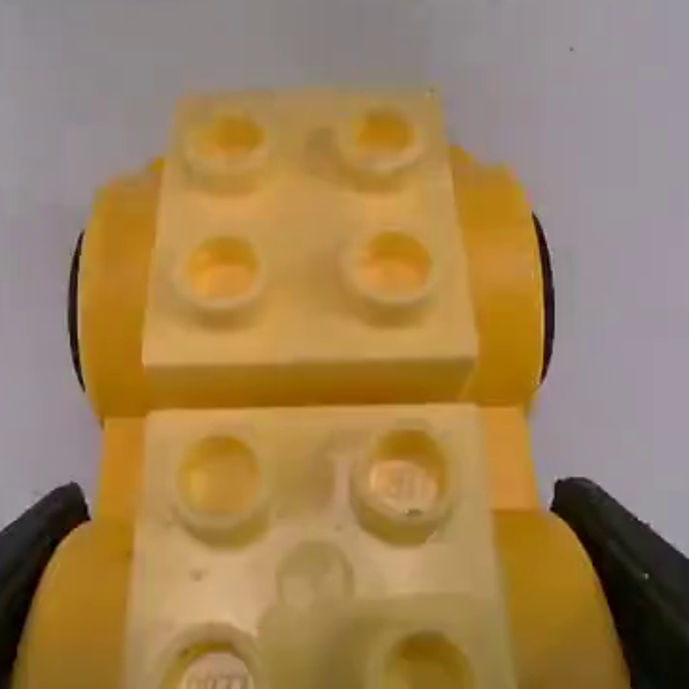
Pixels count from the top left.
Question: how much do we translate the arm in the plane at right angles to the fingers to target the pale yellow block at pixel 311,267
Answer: Left by 0.1 cm, then up by 4.2 cm.

